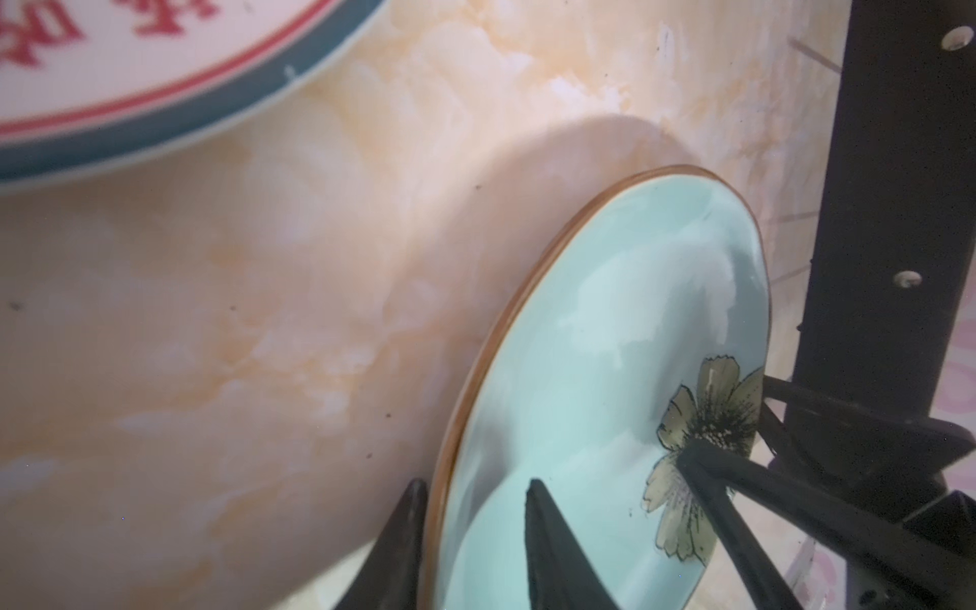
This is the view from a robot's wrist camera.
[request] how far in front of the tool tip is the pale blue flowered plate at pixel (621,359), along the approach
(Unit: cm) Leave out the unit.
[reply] 4.4
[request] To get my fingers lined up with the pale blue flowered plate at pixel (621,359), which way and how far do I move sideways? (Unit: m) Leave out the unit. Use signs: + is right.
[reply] 0.056
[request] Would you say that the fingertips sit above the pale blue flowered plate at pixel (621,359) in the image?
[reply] no
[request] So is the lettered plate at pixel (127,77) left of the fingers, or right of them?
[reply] left
